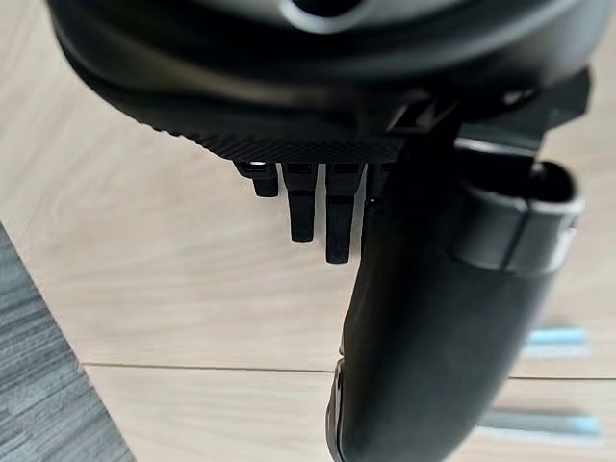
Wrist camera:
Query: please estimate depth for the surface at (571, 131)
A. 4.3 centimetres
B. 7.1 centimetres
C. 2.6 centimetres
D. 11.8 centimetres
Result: D
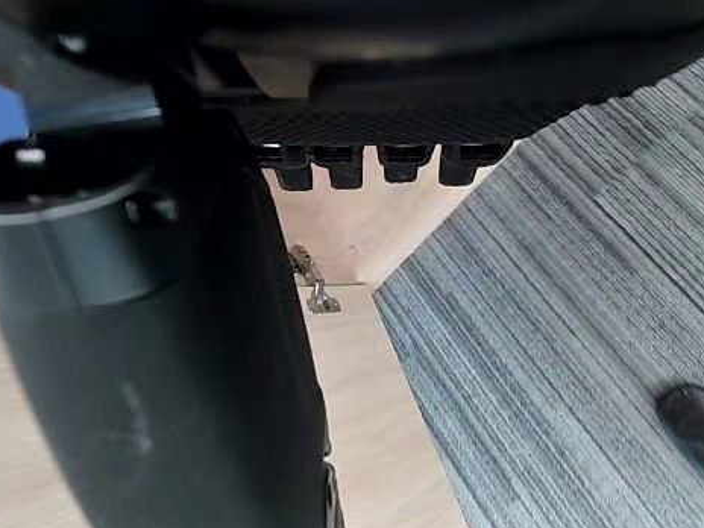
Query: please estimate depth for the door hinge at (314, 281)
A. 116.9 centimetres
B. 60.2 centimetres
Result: B
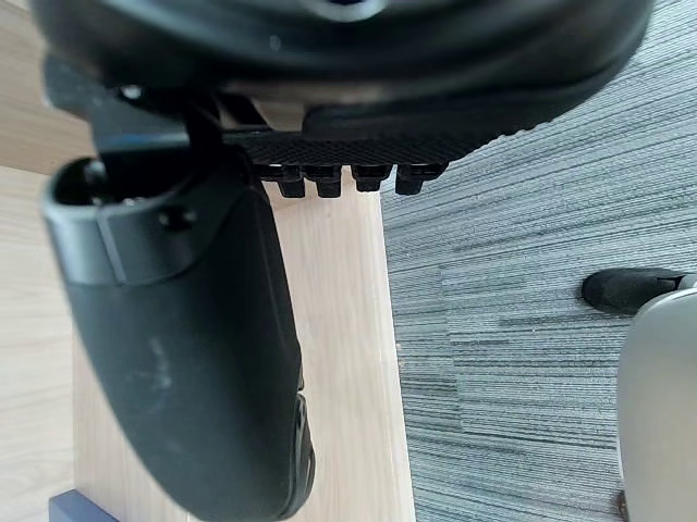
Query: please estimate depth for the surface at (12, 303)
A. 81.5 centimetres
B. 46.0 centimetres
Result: B
